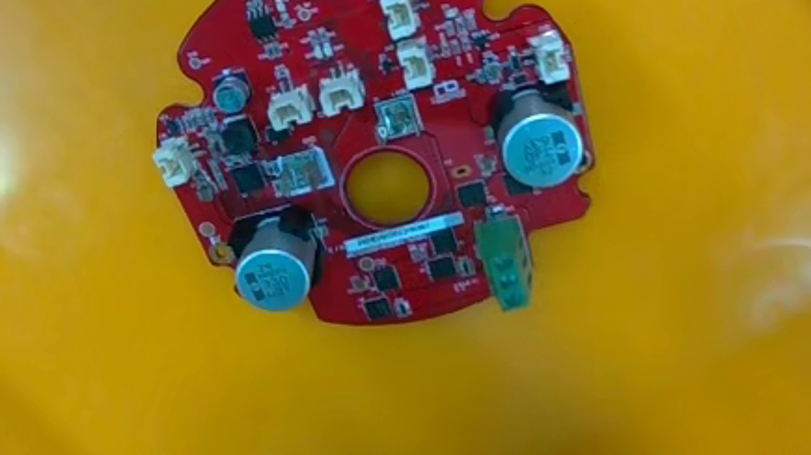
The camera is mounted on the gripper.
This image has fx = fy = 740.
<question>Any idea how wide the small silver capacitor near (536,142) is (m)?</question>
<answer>0.018 m</answer>
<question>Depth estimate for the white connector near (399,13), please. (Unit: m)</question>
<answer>0.145 m</answer>
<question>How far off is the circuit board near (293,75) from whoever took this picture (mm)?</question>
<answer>151 mm</answer>
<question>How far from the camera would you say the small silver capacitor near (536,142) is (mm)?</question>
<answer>142 mm</answer>
